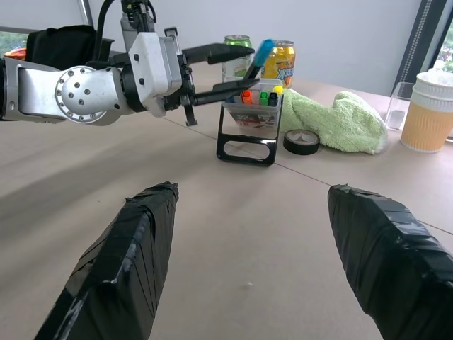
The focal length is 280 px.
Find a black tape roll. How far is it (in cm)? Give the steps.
Position in the image: (300, 142)
Endpoints: (283, 140), (319, 143)
Apparent size = sqrt((319 - 283)^2 + (143 - 140)^2) = 36 px
True size: about 4.8 cm
Depth = focal length * true size / apparent size = 280 * 4.8 / 36 = 37.3 cm
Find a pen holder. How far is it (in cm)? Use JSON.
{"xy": [254, 120], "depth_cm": 37.3}
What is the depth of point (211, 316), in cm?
19.2
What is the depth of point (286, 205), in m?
0.289
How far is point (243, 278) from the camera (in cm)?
21.7
